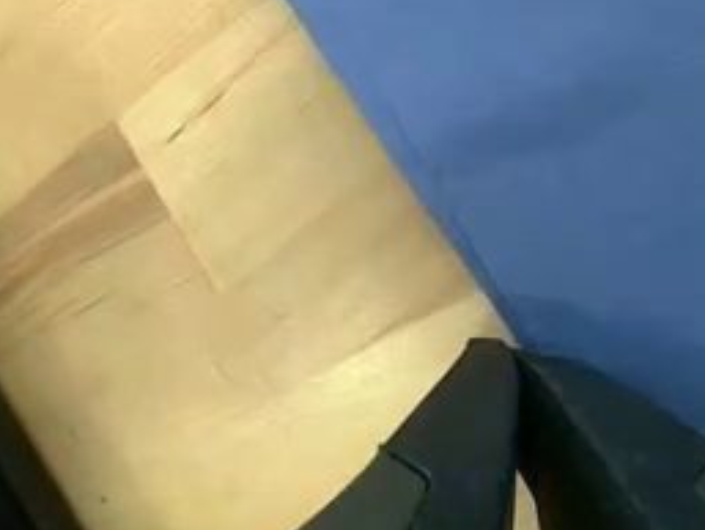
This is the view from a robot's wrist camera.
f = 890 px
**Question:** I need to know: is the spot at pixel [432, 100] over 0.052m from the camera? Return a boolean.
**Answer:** True

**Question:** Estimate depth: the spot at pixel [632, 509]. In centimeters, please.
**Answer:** Close to 7cm.

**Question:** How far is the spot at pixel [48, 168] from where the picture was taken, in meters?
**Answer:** I'd say 0.13m.

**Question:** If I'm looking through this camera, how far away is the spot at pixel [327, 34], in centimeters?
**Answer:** Looks like 11cm.

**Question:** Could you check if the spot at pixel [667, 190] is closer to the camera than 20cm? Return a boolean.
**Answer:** True

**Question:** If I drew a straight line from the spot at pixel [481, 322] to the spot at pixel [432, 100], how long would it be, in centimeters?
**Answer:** I'd say 3cm.

